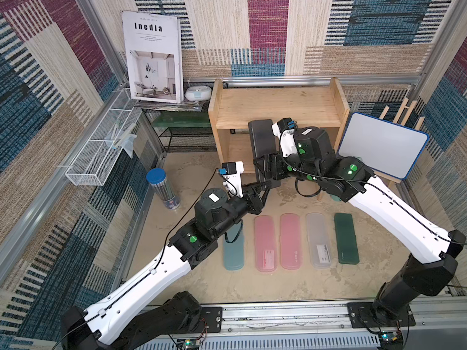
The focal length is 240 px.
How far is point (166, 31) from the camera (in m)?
0.763
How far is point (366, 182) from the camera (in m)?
0.458
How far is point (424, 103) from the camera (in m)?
0.976
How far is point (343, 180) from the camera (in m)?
0.454
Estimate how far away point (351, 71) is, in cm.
96.0
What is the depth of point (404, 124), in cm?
92.0
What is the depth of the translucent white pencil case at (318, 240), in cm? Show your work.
True span ~ 21.8 cm
Edges: (315, 212), (322, 268)
Span in pixels = sqrt((322 - 315)**2 + (268 - 212)**2) = 56 px
Distance = focal length * true span / span in pixels = 240 * 21.8 / 56 = 93.4 cm
